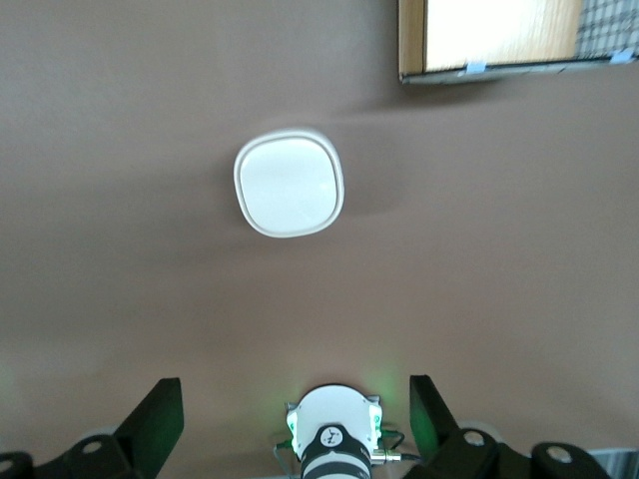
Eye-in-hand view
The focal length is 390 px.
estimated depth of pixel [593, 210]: 63cm
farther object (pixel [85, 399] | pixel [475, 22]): pixel [85, 399]
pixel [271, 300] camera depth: 69cm
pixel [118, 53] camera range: 55cm
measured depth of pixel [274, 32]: 54cm
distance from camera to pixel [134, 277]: 67cm
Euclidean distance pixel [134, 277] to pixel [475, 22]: 64cm
